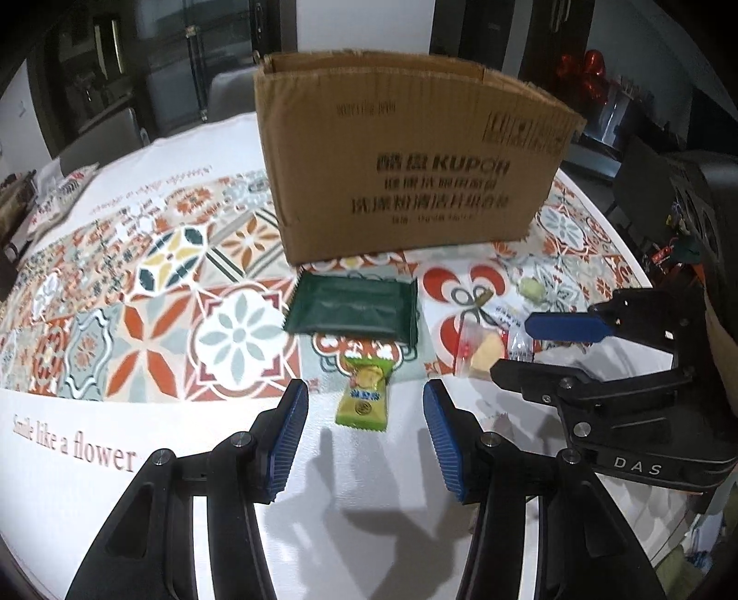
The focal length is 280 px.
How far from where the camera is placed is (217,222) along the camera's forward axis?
25.9 cm

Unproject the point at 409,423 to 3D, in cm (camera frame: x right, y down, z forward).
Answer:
(2.7, 6.8, 16.5)

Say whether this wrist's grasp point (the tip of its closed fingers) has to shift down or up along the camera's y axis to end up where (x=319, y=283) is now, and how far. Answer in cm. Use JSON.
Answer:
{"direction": "up", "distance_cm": 5.8}

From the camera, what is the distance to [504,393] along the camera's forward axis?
0.176 m

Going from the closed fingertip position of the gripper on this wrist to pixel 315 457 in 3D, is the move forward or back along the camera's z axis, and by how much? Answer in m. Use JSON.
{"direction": "forward", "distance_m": 0.021}

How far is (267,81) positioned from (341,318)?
6.08 inches

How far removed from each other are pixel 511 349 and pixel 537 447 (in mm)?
74

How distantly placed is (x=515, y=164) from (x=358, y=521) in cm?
26.2

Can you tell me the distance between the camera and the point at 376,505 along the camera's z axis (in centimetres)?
13.8

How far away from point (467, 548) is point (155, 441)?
0.219 metres

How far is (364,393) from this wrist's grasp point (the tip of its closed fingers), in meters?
0.035

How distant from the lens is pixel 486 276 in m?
0.231

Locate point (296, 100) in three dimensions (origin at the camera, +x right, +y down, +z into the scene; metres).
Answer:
(-0.035, -0.109, 0.112)

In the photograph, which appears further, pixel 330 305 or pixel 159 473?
pixel 330 305

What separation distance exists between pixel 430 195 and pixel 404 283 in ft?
0.221

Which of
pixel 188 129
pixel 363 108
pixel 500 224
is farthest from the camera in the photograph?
pixel 188 129

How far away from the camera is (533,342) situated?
192 millimetres

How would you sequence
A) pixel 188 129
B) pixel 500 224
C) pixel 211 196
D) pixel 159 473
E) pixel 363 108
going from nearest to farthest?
1. pixel 159 473
2. pixel 363 108
3. pixel 500 224
4. pixel 211 196
5. pixel 188 129

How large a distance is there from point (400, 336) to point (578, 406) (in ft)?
0.397

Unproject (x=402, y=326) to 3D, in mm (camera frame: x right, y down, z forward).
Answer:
(25, 8, 190)

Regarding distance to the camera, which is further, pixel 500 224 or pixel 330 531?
pixel 500 224

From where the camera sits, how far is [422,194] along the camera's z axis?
0.613 feet

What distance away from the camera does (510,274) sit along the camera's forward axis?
235 mm

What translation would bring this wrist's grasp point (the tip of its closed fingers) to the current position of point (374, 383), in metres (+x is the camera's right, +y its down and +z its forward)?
(0.005, 0.007, 0.035)

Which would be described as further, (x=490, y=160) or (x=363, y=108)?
(x=490, y=160)

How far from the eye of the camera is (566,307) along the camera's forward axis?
21.8 centimetres

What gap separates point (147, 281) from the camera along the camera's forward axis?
21.7cm
